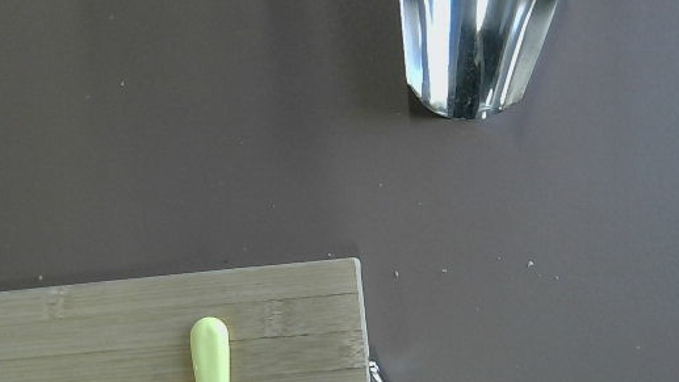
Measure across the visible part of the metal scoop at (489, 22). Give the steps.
Actual size ≈ 8.2 cm
Edges: (402, 22), (549, 22)
Apparent size = 549 − 402 = 147 px
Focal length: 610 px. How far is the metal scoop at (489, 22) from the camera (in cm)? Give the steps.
Distance from the camera = focal length × actual size ÷ apparent size = 610 × 8.2 ÷ 147 = 34.0 cm
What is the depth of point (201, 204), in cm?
38.1
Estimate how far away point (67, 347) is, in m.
0.370
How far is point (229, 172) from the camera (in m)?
0.379
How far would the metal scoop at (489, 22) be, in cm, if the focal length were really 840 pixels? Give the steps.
Distance from the camera = focal length × actual size ÷ apparent size = 840 × 8.2 ÷ 147 = 46.9 cm
